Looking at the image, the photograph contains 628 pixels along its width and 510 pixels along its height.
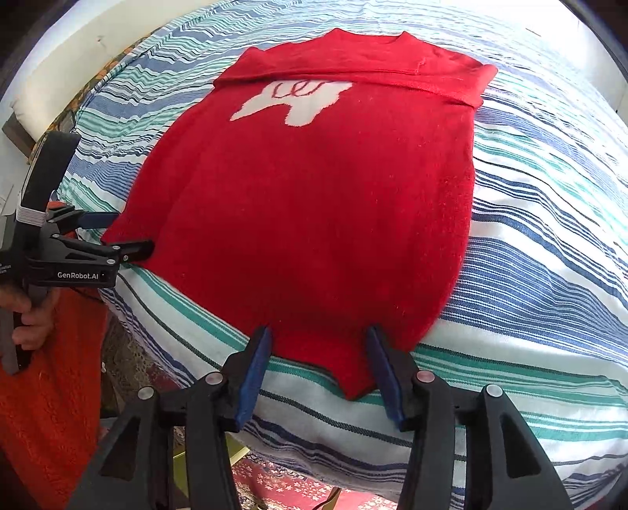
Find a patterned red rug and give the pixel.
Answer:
(283, 487)

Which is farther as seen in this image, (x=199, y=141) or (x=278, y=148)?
(x=199, y=141)

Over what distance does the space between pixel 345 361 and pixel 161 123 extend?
0.392 metres

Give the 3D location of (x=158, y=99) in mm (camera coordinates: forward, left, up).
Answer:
(346, 351, 375)

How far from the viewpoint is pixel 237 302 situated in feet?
0.414

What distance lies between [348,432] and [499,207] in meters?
0.146

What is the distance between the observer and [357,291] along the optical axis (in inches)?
4.45

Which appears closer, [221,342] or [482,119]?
[221,342]

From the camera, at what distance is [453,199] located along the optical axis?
0.120 metres

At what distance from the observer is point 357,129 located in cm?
15.8

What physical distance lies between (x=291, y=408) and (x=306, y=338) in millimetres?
36

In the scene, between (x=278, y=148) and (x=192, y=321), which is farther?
(x=278, y=148)

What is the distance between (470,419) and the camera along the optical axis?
5.7 centimetres

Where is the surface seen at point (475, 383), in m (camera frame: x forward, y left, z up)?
(0.084, -0.073, -0.053)

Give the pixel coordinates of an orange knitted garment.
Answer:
[47,392]

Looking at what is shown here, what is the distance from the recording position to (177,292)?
14.0cm

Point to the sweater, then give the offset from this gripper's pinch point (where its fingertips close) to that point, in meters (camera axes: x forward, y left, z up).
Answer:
(314,204), offset (0.008, 0.002, 0.074)

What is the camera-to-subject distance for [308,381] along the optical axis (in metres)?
0.102

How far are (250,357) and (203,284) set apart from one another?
0.068 m

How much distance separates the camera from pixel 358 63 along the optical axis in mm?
210
